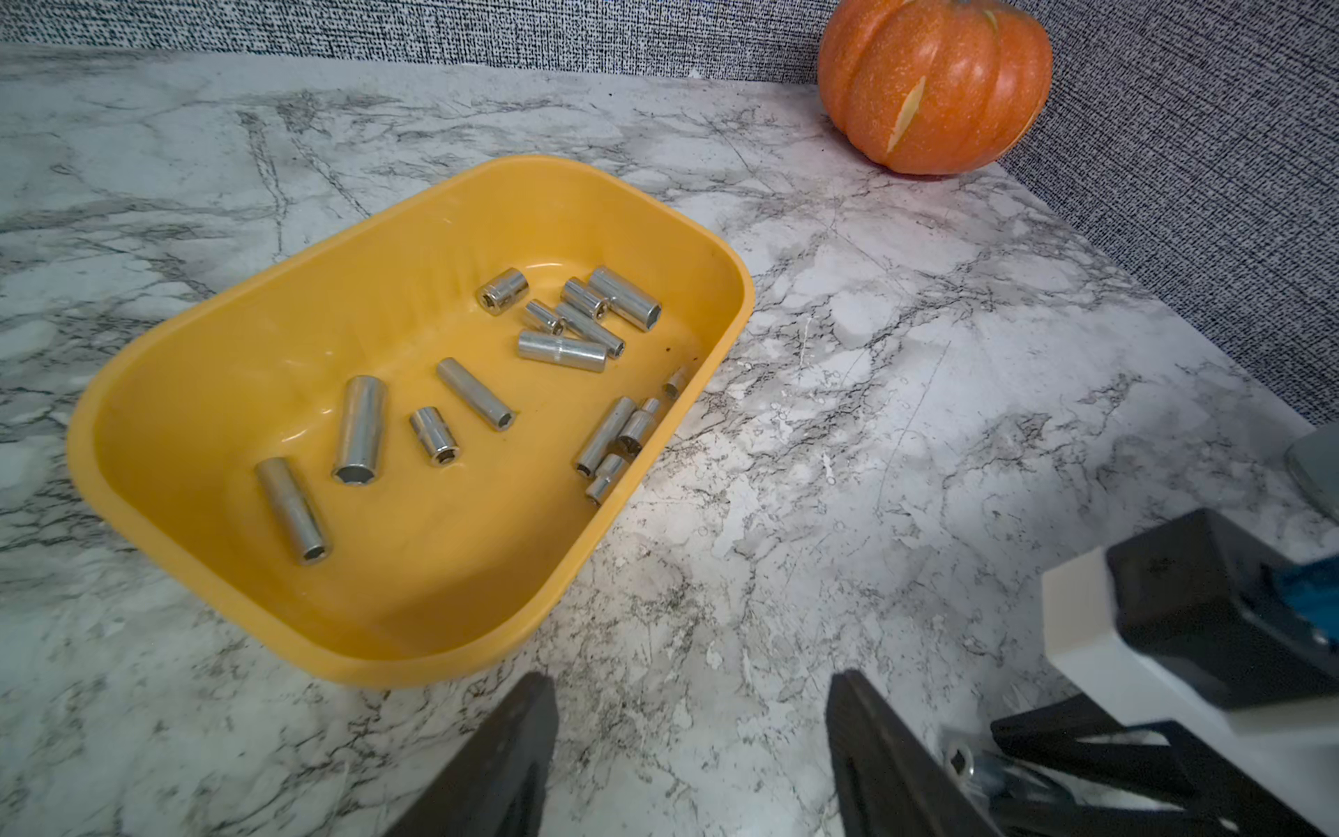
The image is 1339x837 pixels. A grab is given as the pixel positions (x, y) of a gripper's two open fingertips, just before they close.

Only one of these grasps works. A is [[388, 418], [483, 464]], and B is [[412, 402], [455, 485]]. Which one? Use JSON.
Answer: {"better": "B", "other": "blocked"}

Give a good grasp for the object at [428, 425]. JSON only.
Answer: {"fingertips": [[409, 405], [467, 476]]}

